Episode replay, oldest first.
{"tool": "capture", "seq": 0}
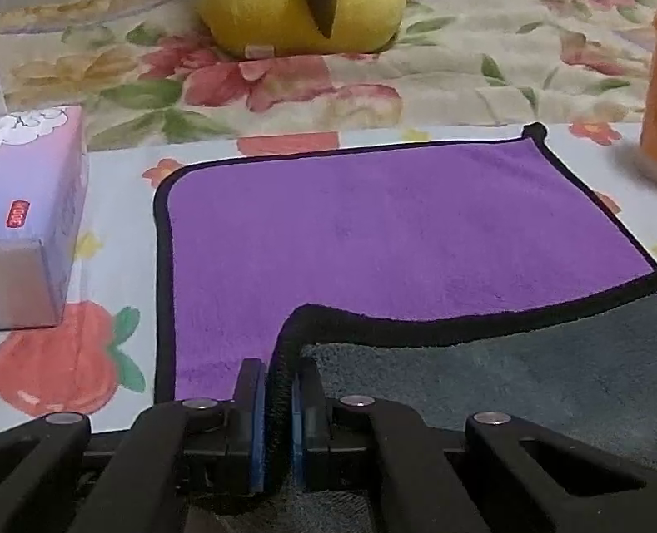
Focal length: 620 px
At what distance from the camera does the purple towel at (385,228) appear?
Somewhere near 362mm.
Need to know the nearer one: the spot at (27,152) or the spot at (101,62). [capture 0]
The spot at (27,152) is nearer.
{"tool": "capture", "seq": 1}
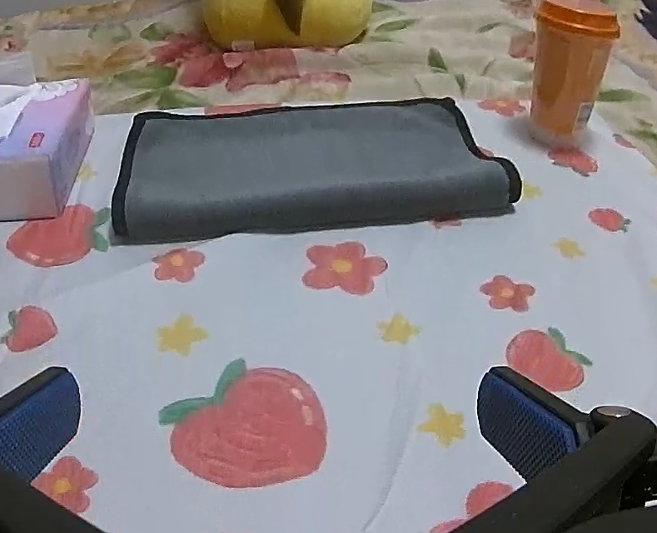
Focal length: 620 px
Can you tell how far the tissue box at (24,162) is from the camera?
Roughly 403mm.
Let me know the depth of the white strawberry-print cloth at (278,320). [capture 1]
I'd say 357mm.
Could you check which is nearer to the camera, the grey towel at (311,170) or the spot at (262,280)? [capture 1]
That's the spot at (262,280).
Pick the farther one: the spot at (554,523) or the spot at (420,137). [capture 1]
the spot at (420,137)
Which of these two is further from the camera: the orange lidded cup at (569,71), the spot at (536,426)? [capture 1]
The orange lidded cup at (569,71), it's more distant.
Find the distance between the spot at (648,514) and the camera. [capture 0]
It's 66mm away.
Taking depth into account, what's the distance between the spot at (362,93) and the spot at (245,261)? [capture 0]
They're about 294mm apart.
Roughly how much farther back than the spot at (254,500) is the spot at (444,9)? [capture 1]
664mm behind.
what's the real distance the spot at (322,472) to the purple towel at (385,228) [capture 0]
My estimate is 270mm.
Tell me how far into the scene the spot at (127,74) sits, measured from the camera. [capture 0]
Estimated at 610mm.
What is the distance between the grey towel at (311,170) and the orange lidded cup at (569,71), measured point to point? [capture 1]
Straight line: 250mm.
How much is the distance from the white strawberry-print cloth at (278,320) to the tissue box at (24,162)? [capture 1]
The distance is about 220mm.
